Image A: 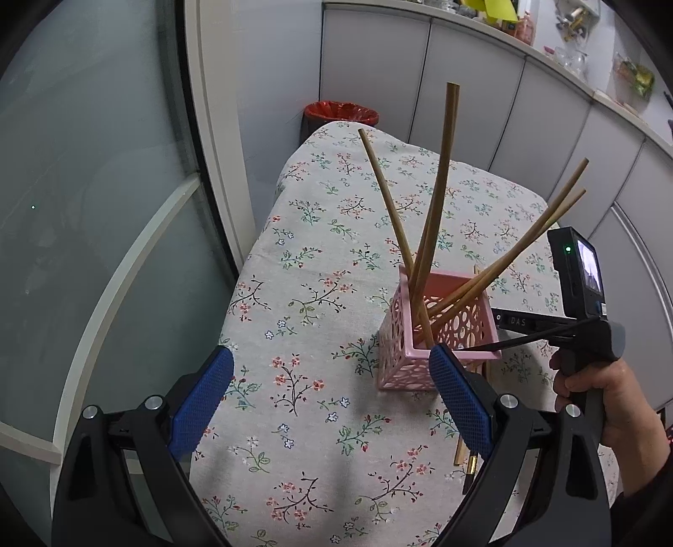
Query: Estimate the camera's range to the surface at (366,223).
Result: 36.3 centimeters
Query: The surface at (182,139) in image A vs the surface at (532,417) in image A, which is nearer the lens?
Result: the surface at (532,417) in image A
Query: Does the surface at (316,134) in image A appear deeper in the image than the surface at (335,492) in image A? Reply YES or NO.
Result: YES
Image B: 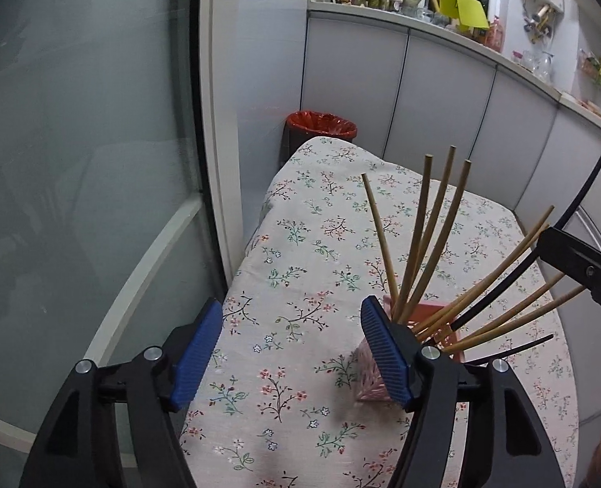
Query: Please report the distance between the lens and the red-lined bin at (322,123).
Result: 92.1 centimeters
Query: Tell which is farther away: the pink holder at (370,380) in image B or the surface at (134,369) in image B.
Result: the pink holder at (370,380) in image B
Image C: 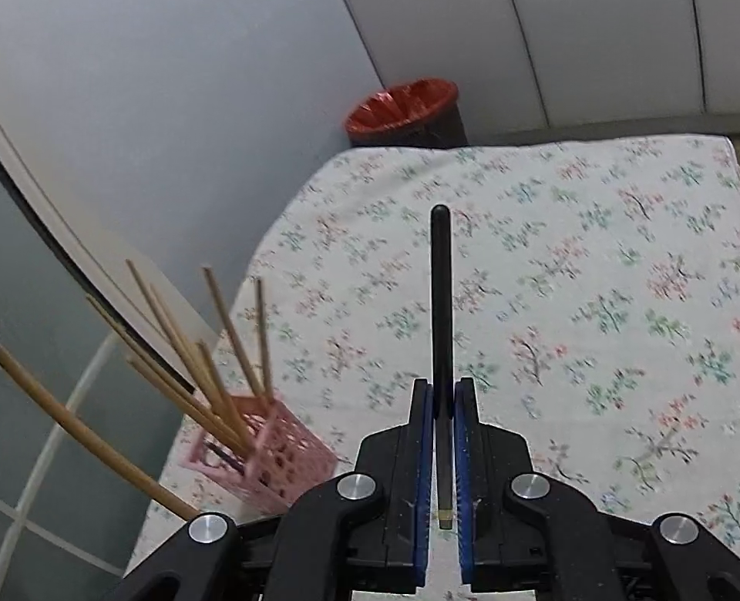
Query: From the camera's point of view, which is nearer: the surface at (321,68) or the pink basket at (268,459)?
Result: the pink basket at (268,459)
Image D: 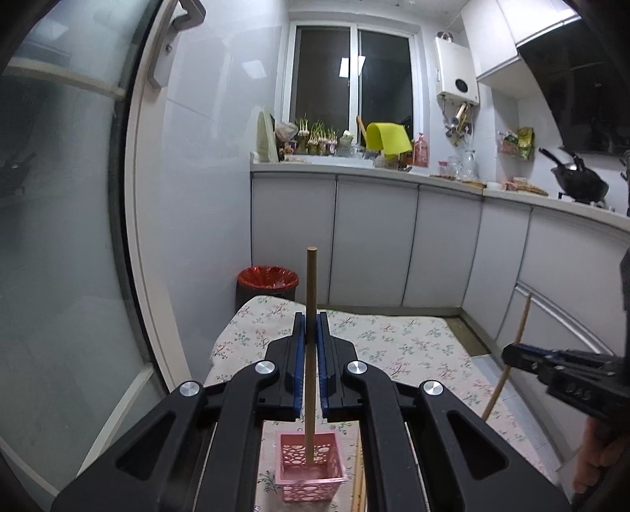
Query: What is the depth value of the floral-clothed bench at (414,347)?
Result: 54.2 centimeters
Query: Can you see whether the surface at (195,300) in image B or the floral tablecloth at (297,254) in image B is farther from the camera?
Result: the floral tablecloth at (297,254) in image B
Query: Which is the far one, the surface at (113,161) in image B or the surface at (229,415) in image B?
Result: the surface at (229,415) in image B
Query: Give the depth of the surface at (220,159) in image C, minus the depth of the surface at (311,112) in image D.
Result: -80.2 centimeters
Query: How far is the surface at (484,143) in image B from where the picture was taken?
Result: 85.8 centimeters
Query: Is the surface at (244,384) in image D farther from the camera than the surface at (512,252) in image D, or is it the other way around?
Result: the surface at (512,252) in image D
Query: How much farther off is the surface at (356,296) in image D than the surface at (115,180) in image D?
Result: 102.0 centimeters
